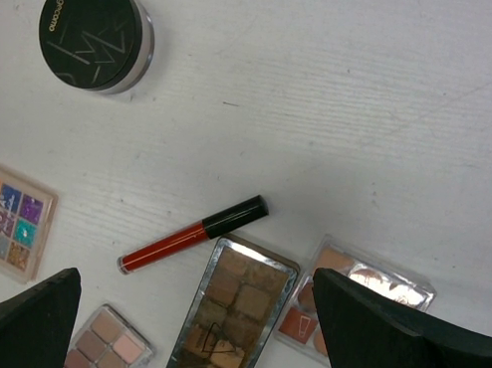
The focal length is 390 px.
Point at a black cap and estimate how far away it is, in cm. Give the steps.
Position in the image: (224, 222)
Edge pixels: (206, 230), (266, 204)
Span in pixels = √((266 − 206)² + (230 − 204)²) = 65 px
True span ≈ 3.9 cm
Distance = focal length × true span / span in pixels = 390 × 3.9 / 65 = 23.4 cm
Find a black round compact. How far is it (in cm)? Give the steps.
Position in the image: (96, 32)
Edge pixels: (39, 35), (153, 35)
Span in pixels = 153 − 39 = 114 px
True span ≈ 6.7 cm
Distance = focal length × true span / span in pixels = 390 × 6.7 / 114 = 22.9 cm
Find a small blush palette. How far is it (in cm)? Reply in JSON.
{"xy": [5, 209], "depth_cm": 28.2}
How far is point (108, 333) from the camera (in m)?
0.276
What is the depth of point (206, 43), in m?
0.227
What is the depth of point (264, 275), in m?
0.234
